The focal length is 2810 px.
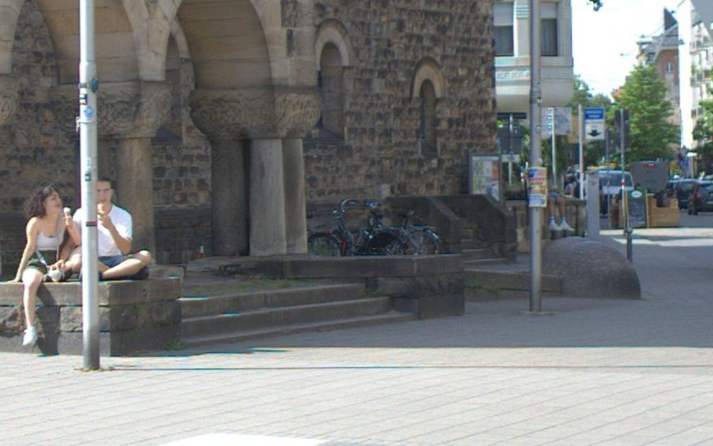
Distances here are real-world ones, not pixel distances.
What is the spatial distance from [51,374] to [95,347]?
2.34m

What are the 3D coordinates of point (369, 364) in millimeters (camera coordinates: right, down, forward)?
(102, 1135, 22744)

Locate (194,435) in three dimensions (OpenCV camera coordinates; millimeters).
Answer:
(-1051, 1371, 18235)

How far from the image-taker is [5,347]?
24.5 meters

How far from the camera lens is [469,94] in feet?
173

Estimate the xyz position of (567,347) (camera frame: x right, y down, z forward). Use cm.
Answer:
(184, 108, 2466)

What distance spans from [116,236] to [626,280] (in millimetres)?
13446

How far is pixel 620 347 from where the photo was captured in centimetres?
2494

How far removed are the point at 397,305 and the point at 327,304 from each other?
1.61 metres

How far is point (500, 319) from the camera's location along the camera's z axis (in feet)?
94.0

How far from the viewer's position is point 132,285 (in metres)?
24.3

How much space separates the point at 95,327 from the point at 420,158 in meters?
24.6

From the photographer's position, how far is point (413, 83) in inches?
1916

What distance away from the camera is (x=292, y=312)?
89.7ft

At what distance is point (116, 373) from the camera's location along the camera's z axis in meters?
22.1

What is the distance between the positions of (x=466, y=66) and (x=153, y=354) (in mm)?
29914

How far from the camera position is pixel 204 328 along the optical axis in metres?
25.3

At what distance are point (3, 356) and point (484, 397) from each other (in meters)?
5.09
